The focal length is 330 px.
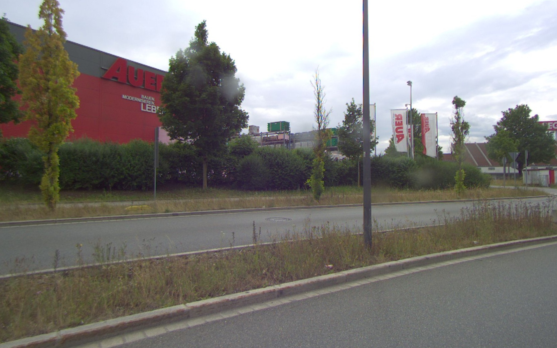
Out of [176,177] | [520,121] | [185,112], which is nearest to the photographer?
[185,112]

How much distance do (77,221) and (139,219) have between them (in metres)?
1.47

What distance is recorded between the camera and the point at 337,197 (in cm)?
1388

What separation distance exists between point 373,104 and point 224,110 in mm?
16199

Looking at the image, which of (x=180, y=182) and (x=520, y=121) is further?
(x=520, y=121)

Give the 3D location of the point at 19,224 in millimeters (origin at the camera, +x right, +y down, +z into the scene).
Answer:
(-6120, 1153, 7641)

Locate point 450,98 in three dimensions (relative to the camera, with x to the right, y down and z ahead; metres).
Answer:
(9.98, -4.23, 19.26)

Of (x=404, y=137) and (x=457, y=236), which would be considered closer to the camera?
(x=457, y=236)

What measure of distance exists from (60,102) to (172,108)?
8.71 metres

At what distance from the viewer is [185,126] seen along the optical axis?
1759 centimetres

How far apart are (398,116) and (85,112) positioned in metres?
28.1

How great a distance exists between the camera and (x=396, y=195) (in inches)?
637

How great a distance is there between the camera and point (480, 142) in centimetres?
5658

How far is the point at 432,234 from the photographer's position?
7.46 m

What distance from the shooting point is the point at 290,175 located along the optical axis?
73.9 feet

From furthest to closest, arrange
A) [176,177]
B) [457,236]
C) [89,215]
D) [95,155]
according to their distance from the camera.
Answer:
[176,177] → [95,155] → [89,215] → [457,236]

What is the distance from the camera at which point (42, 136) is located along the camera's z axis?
31.2ft

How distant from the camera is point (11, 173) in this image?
57.5 ft

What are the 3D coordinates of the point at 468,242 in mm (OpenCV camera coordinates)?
(3890, 1346, 6867)

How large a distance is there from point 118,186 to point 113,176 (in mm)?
1418

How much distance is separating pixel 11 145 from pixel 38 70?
9338 millimetres

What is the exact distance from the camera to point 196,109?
58.5 ft
